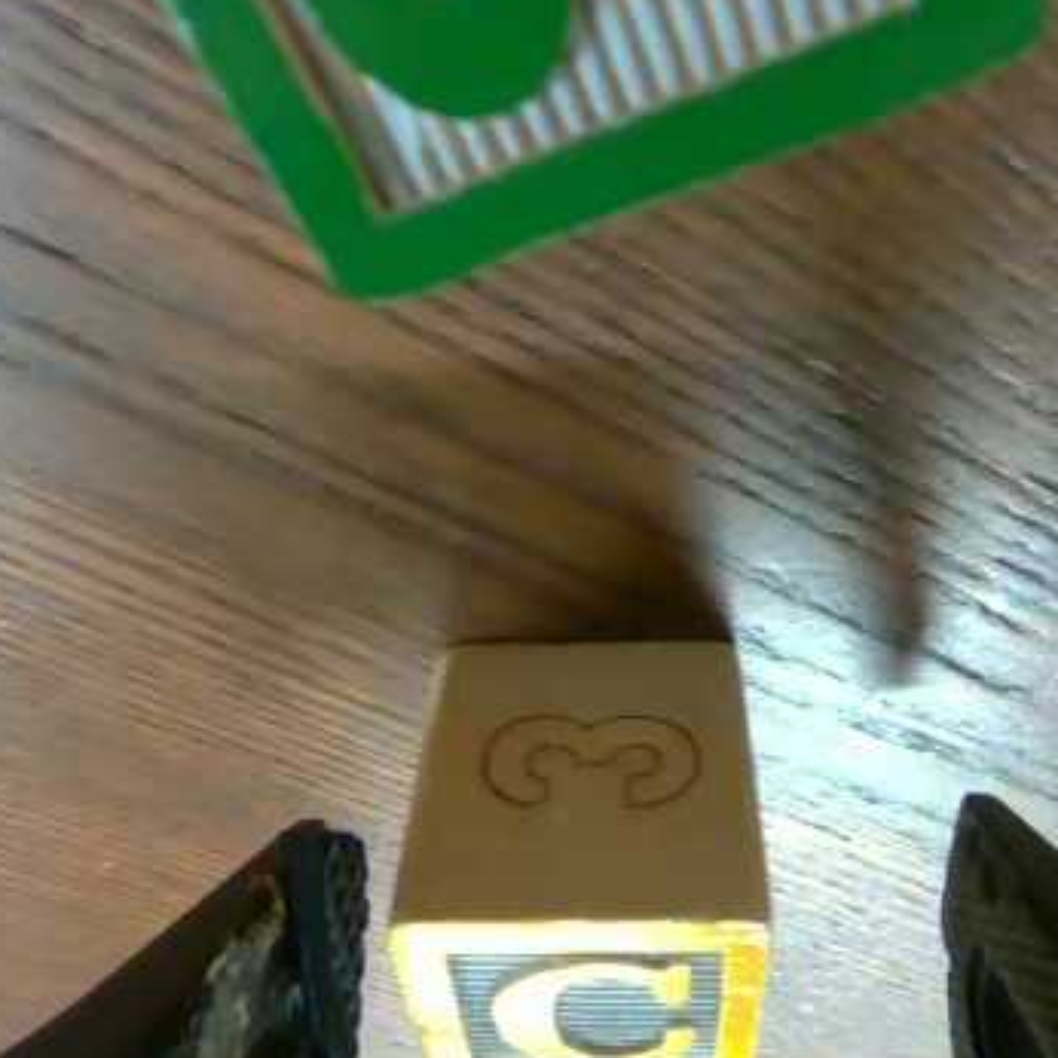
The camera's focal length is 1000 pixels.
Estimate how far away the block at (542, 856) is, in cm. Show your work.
Physical size ≈ 2.8 cm
Opposite edges: (405, 856), (762, 856)
Apparent size = 762 - 405 = 357 px
Distance = focal length × physical size / apparent size = 1000 × 2.8 / 357 = 7.8 cm
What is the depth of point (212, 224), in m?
0.072
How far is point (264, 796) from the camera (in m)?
0.113
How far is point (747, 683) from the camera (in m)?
0.101
